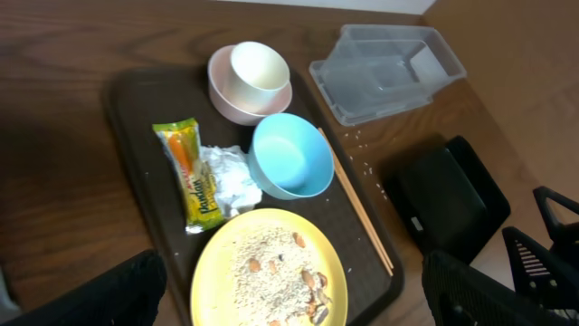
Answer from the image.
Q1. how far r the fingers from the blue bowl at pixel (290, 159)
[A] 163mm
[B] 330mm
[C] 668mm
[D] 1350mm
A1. [B]

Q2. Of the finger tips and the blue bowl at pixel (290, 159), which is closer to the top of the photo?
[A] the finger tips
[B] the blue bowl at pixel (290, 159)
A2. [B]

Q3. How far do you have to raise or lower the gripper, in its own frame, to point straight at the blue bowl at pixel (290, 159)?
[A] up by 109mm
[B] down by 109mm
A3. [B]

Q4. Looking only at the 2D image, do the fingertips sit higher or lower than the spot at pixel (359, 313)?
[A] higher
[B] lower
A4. [A]

